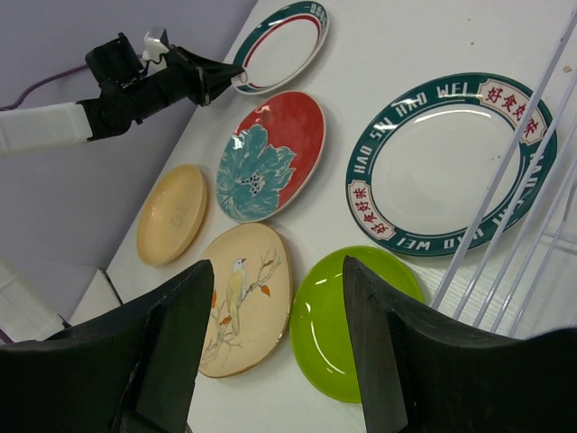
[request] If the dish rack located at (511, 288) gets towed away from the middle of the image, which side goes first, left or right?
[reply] Right.
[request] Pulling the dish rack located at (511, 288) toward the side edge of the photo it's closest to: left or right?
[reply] Right.
